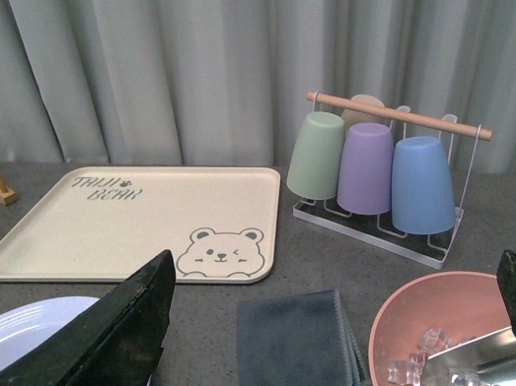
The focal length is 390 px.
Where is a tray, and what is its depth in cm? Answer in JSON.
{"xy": [104, 221], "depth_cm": 59.8}
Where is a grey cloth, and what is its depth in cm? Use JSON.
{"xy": [299, 356], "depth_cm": 39.4}
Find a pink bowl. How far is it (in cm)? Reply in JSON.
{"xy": [459, 302], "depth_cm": 38.0}
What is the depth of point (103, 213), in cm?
61.5
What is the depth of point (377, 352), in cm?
32.1
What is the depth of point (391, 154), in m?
0.495
